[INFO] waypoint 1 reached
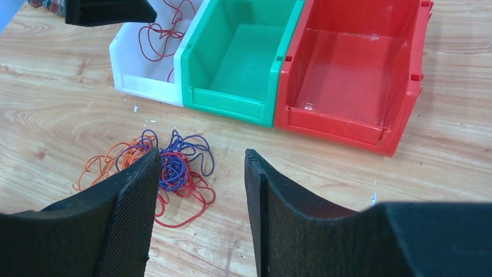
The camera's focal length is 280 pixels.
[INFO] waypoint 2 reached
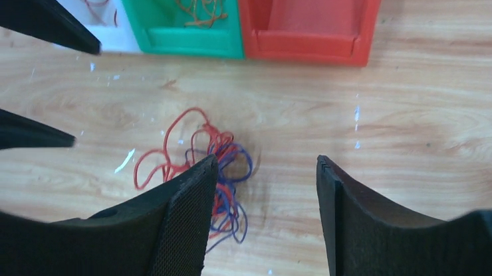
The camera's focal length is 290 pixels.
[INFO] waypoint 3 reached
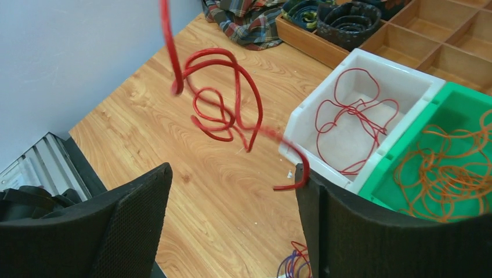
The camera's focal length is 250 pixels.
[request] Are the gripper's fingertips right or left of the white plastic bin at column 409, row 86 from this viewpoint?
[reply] Left
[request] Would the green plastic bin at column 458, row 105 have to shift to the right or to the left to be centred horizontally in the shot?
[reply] Left
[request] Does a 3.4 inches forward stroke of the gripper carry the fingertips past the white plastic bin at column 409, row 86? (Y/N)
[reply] N
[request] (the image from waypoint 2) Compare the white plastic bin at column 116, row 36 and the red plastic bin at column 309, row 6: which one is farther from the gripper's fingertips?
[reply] The white plastic bin
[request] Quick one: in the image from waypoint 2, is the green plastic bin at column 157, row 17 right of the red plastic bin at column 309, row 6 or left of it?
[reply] Left
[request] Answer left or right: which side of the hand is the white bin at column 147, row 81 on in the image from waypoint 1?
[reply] Left
